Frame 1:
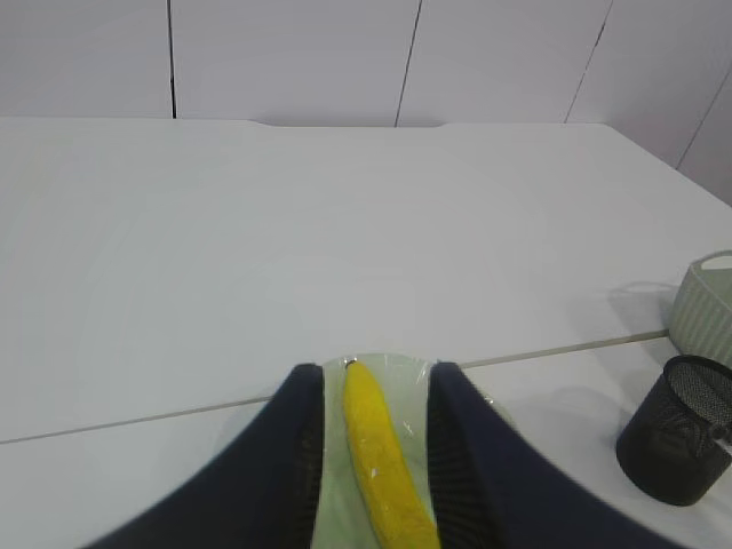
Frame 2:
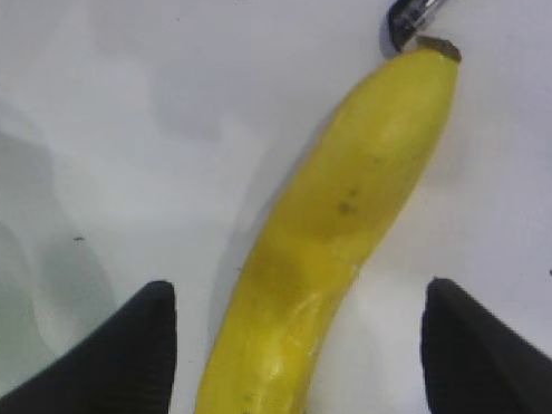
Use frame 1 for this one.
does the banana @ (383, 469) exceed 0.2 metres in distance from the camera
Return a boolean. true
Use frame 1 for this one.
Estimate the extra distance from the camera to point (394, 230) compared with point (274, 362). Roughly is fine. approximately 0.23 metres
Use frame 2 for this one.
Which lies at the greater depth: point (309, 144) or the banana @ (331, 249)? point (309, 144)
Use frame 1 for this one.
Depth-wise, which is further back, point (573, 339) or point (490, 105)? point (490, 105)
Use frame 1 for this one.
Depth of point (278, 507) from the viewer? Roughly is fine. approximately 0.07 metres
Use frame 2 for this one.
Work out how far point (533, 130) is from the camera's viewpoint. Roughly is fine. approximately 0.17 metres
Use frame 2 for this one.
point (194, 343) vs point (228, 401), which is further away point (194, 343)
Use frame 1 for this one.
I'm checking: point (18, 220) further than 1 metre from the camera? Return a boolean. false
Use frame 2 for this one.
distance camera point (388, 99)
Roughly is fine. approximately 0.15 metres
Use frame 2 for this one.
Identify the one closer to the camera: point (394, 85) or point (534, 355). point (534, 355)
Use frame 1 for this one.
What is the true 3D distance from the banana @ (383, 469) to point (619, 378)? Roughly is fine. approximately 0.32 metres
